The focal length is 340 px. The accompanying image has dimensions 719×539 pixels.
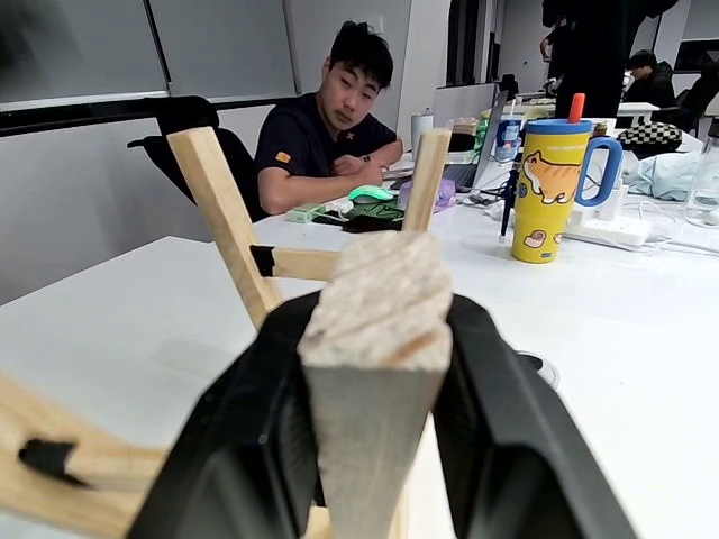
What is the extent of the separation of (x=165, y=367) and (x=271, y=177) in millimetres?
592

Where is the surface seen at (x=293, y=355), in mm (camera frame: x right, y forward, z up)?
(-13, 62, -13)

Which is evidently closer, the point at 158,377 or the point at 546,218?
the point at 158,377

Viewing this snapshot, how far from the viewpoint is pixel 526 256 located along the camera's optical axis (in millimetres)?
561

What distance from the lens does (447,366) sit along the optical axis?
63 millimetres

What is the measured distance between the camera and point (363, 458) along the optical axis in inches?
2.93

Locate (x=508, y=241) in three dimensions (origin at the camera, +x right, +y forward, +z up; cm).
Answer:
(26.7, 64.0, 8.3)

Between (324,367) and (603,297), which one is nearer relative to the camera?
(324,367)

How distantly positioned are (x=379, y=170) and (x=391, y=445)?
1045mm

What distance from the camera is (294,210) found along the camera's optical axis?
825 millimetres

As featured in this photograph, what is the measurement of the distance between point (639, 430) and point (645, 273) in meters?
0.323

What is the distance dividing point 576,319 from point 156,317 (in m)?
0.557

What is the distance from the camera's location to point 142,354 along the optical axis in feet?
1.352

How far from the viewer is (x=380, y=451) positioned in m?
0.073

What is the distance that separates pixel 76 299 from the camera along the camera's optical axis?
535 millimetres

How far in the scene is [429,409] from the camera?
66 millimetres

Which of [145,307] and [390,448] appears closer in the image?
[390,448]
